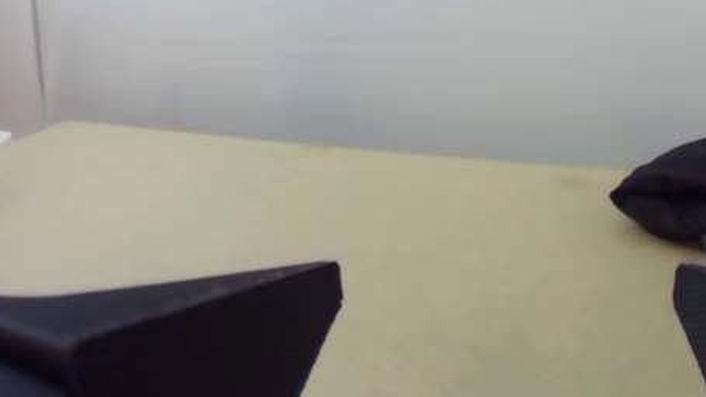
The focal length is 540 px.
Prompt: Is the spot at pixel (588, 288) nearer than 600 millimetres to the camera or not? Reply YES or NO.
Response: YES

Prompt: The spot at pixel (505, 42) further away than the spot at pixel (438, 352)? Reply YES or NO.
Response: YES

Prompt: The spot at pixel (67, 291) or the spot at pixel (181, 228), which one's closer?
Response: the spot at pixel (67, 291)

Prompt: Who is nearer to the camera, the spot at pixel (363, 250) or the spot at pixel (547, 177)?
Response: the spot at pixel (363, 250)

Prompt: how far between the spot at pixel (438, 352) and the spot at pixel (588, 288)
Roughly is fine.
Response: 116 millimetres

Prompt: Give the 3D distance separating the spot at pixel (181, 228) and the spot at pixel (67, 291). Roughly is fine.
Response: 129 millimetres

